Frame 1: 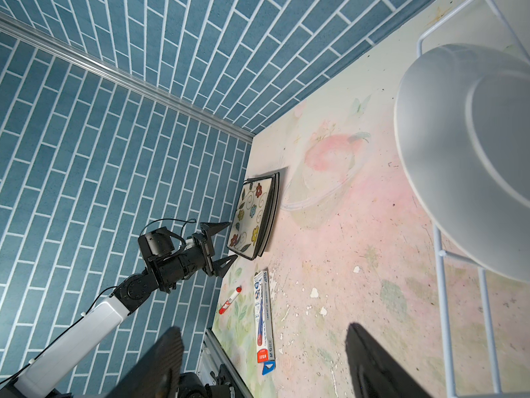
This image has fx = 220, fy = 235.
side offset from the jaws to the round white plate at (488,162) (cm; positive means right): +14.6
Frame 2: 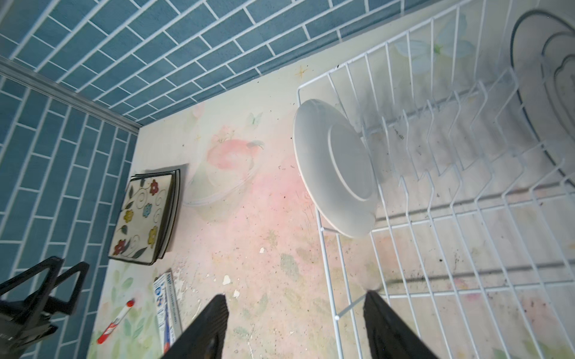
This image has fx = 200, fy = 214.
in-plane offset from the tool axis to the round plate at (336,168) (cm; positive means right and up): [+5.3, +0.3]
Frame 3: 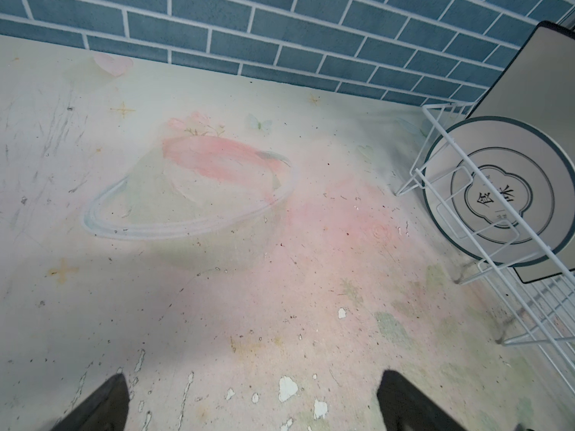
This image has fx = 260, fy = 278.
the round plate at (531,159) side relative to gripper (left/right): right
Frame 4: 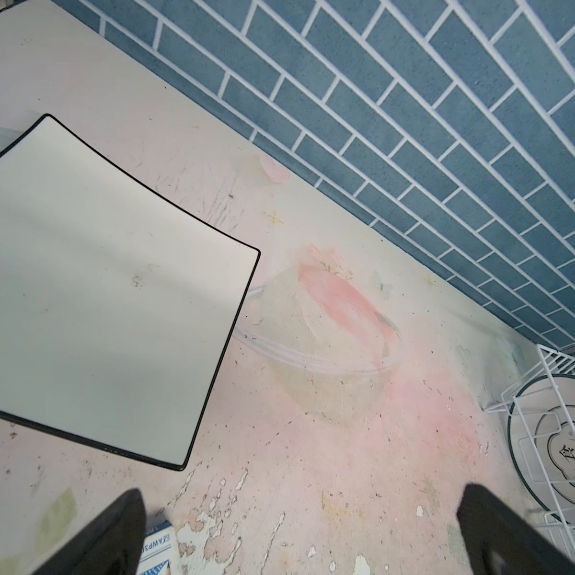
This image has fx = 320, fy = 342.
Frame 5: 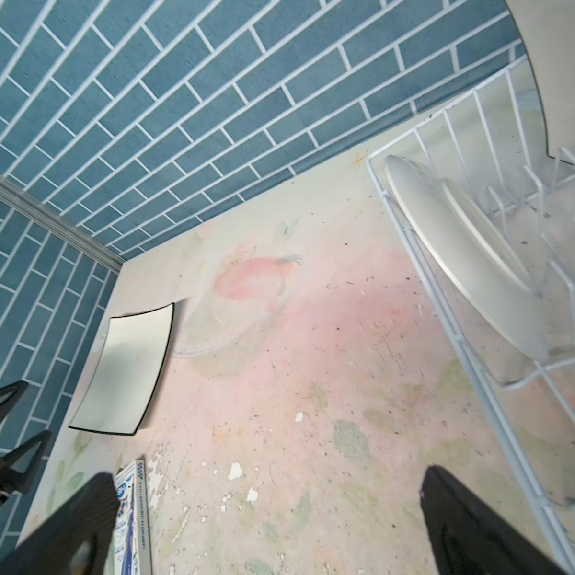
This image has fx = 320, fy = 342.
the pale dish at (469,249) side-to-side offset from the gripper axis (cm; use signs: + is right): +13.1
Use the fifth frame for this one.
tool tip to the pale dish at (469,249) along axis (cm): 13.2
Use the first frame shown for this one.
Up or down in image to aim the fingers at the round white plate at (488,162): up
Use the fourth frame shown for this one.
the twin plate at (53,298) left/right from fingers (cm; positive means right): -18.6
